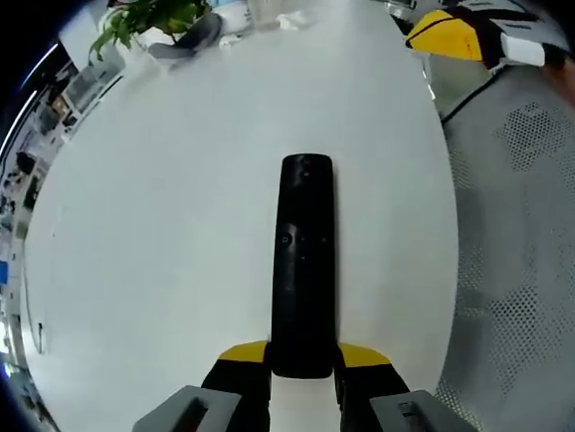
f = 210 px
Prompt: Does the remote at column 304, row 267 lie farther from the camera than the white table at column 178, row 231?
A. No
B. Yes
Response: A.

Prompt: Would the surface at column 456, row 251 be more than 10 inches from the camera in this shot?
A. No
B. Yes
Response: A.

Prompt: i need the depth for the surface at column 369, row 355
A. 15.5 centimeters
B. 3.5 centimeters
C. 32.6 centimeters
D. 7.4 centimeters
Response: D.

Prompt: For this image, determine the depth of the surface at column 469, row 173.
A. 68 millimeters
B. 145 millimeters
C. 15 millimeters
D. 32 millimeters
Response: B.

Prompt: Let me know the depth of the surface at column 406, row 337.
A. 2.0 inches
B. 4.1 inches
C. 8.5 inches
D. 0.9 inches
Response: B.

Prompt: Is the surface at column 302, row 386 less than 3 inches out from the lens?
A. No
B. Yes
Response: A.

